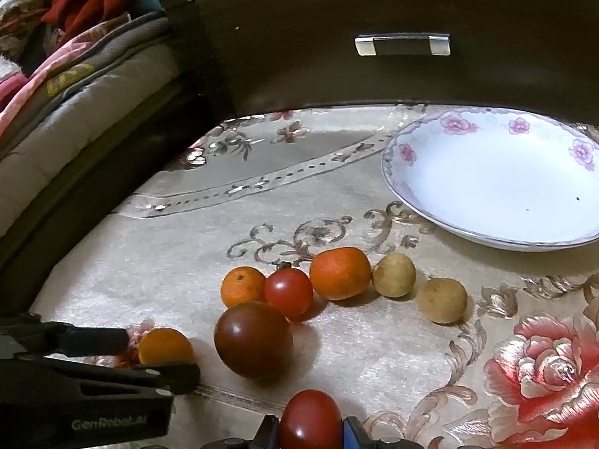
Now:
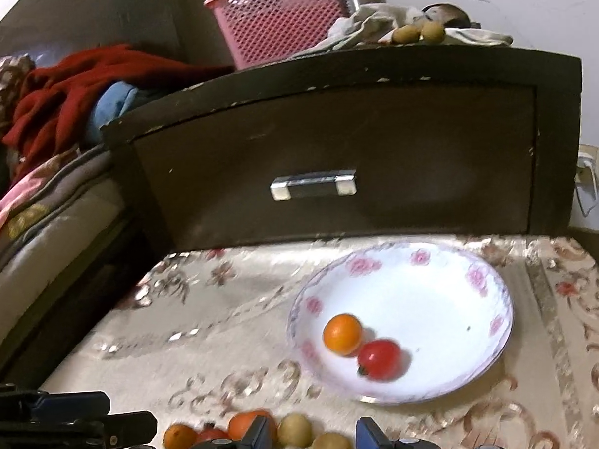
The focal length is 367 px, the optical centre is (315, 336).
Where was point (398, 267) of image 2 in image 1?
[496, 131]
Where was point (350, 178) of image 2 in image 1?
[444, 39]
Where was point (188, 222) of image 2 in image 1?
[253, 85]
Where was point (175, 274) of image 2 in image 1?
[234, 135]
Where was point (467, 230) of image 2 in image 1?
[560, 116]
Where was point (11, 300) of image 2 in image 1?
[45, 157]
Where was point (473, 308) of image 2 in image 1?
[580, 179]
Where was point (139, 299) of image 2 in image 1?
[192, 160]
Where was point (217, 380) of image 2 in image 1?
[288, 229]
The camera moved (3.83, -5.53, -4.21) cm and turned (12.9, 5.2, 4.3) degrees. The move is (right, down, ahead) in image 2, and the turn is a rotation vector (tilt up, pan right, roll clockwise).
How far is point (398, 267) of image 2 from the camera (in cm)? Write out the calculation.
In image 1: (496, 131)
Lens distortion: too large to triangulate
Depth ≈ 33.3 cm
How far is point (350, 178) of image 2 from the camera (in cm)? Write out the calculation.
In image 1: (444, 39)
Lens distortion: too large to triangulate
Depth ≈ 32.5 cm
